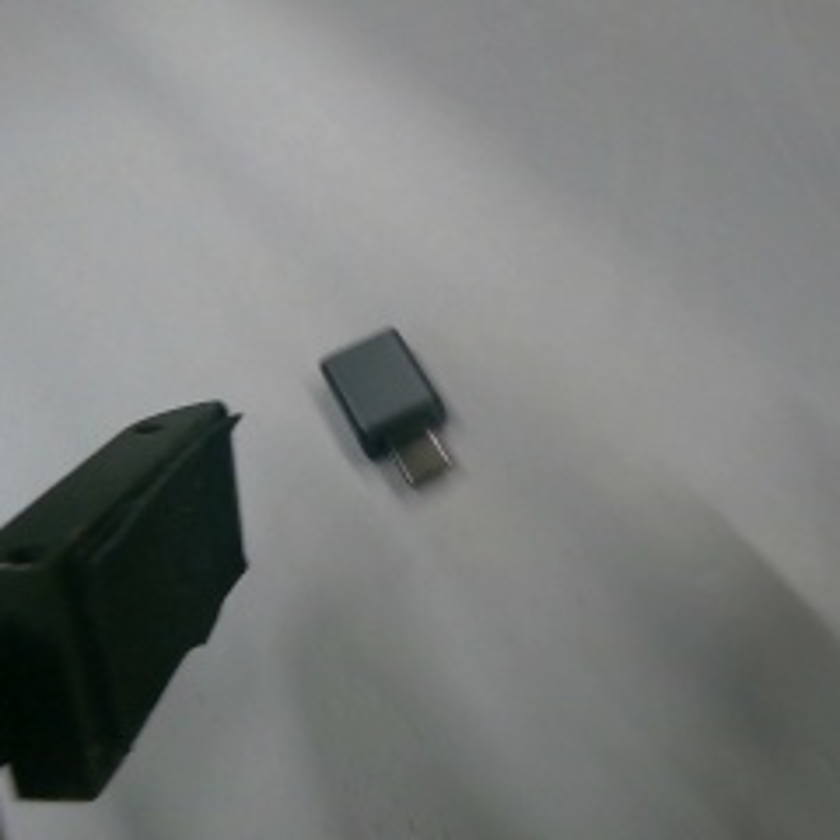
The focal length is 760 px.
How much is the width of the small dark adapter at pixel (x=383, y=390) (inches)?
0.5 inches
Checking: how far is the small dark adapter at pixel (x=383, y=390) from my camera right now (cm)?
12.3 centimeters
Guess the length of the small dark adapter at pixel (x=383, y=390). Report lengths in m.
0.026 meters
